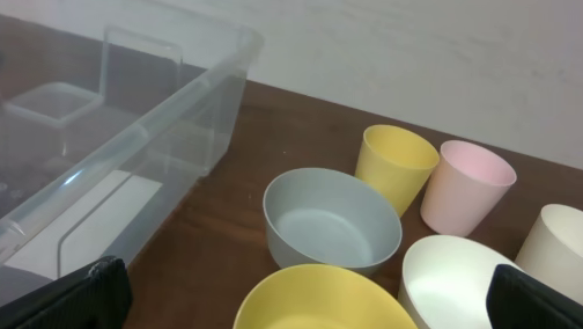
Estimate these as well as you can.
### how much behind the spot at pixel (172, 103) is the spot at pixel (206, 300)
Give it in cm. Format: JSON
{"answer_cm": 4.3}

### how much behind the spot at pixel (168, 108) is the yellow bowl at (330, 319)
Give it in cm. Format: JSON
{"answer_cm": 4.5}

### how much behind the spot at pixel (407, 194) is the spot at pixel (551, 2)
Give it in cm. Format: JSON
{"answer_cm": 13.1}

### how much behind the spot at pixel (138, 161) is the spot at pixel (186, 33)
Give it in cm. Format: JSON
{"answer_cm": 16.0}

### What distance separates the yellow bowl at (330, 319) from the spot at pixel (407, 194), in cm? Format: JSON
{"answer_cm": 14.6}

